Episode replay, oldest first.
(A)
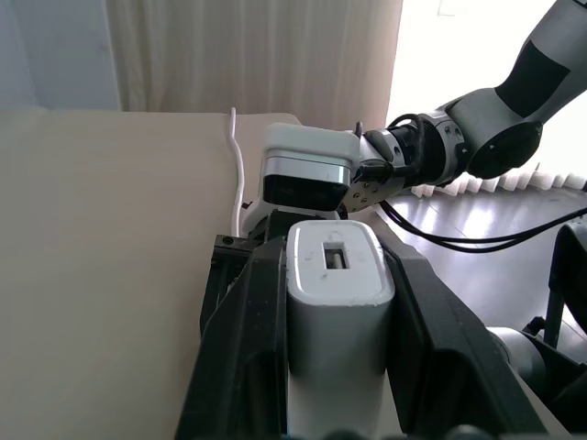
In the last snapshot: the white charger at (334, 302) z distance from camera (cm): 7.1
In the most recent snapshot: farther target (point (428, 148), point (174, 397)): point (428, 148)
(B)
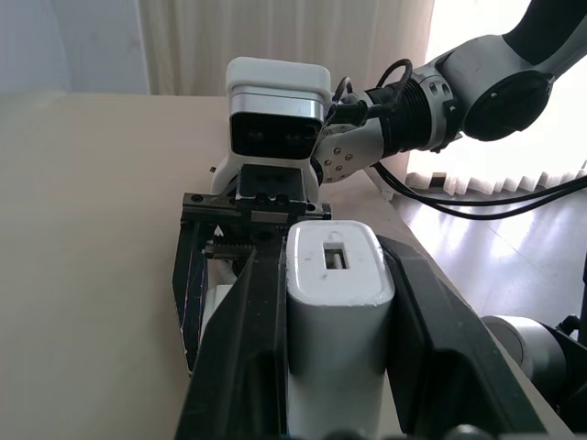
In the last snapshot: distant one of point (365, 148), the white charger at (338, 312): point (365, 148)
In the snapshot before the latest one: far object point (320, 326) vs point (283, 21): point (283, 21)
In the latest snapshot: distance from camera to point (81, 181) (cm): 33.3
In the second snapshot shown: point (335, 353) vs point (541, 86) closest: point (335, 353)
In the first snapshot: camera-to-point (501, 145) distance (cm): 29.3
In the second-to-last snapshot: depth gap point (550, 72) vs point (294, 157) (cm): 9.6
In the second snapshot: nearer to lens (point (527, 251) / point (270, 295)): point (270, 295)
